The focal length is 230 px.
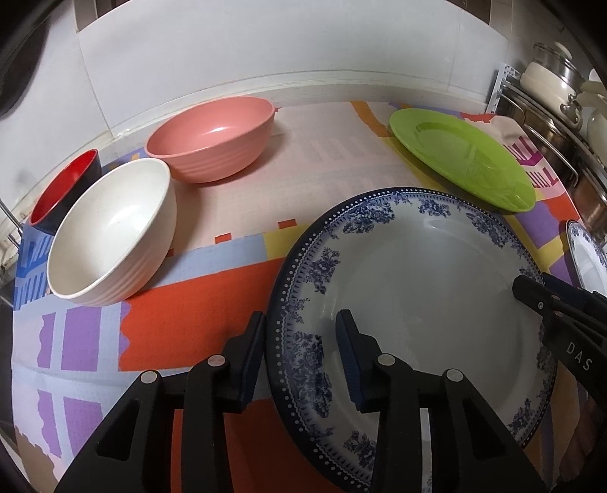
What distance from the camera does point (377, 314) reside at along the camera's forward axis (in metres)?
0.12

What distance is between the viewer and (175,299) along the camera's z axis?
0.463 feet

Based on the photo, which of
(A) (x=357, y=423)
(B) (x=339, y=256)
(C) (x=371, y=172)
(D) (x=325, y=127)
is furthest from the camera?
(D) (x=325, y=127)

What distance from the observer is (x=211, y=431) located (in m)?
0.04

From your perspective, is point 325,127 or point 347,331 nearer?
point 347,331

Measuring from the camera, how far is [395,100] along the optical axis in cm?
29.2

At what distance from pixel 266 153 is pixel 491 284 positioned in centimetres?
23.7

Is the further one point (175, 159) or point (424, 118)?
point (424, 118)

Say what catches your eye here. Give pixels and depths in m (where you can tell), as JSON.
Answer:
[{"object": "large blue-patterned white plate", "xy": [417, 288], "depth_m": 0.133}, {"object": "white bowl", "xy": [114, 235], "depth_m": 0.159}, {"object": "green plate", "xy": [463, 159], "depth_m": 0.223}, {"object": "red-lined dark bowl", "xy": [65, 197]}, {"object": "pink bowl", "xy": [213, 140]}, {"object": "smaller blue-patterned plate", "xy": [584, 258]}]

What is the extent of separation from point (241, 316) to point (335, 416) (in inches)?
3.10

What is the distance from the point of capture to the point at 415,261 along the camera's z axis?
0.14 meters

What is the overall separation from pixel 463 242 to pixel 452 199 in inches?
1.51

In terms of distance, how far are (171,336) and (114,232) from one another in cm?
11.6

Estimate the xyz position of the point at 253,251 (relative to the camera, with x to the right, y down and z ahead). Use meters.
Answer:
(-0.033, -0.004, 0.160)

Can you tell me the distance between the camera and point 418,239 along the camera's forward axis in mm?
150

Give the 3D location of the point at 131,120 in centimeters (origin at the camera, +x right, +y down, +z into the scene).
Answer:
(-24.1, -19.6, 22.2)

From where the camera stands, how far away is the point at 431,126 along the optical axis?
25.7 centimetres

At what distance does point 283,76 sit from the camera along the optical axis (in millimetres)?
249
